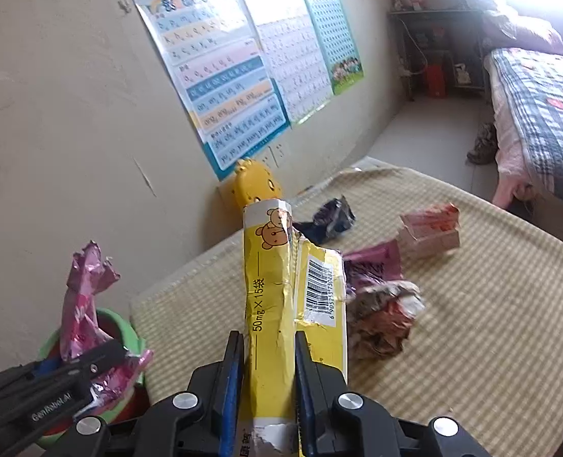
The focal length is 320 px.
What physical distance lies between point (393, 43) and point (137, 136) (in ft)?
6.84

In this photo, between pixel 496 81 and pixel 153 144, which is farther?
pixel 496 81

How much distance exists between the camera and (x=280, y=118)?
1.06 meters

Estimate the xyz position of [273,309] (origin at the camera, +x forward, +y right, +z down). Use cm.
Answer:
(10.1, -0.3, 2.7)

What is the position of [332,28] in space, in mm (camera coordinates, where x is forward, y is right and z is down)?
(1259, 248, -954)

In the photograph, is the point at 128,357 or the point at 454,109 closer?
the point at 128,357

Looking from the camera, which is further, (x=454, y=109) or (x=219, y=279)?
(x=454, y=109)

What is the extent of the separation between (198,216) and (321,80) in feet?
2.70

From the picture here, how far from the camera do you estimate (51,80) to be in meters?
0.46

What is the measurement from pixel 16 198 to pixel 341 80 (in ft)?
4.50

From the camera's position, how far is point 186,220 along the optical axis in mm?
806

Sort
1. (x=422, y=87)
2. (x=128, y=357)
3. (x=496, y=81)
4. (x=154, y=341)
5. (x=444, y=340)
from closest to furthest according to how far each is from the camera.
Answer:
1. (x=128, y=357)
2. (x=444, y=340)
3. (x=154, y=341)
4. (x=496, y=81)
5. (x=422, y=87)

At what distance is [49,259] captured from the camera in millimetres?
520

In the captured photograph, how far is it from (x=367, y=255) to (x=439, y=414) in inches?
7.28

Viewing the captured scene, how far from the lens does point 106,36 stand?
0.53 metres

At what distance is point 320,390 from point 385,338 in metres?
0.20

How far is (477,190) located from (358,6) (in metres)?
1.23

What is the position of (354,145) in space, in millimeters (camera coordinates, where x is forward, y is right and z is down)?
(1527, 368, -426)

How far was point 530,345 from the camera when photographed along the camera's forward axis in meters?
0.22

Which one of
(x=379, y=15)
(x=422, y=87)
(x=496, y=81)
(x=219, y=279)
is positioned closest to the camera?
(x=219, y=279)

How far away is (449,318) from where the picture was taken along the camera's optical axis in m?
0.29

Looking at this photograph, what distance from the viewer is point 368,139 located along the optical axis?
5.445ft

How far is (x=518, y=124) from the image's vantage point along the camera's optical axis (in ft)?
1.63
